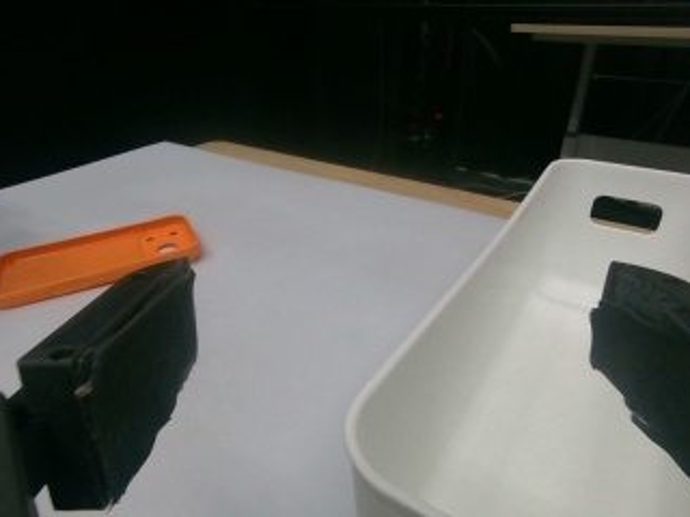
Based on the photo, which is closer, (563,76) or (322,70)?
(322,70)

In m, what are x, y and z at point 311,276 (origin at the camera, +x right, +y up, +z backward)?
(-0.026, -0.014, -0.363)

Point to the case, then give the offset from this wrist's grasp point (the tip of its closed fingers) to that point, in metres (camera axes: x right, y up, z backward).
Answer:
[91, 259], offset (-0.219, 0.007, -0.274)

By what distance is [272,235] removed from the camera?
0.42 metres

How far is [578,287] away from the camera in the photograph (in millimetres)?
332

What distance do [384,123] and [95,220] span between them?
1253 millimetres

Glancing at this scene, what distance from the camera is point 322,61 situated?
152.7cm

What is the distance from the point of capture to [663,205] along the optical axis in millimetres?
291

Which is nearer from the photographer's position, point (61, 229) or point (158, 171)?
point (61, 229)

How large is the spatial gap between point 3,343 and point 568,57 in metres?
1.97

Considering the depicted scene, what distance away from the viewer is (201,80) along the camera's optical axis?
146.0 cm

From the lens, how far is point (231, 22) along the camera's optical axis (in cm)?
146.7

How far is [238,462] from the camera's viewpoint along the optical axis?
0.22 m

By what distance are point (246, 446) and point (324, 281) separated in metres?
0.15

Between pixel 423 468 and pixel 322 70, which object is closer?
pixel 423 468

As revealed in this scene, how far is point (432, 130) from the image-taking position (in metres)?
2.02

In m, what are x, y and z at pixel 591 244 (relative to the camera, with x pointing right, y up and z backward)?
(0.170, 0.010, -0.321)

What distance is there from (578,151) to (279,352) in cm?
160.6
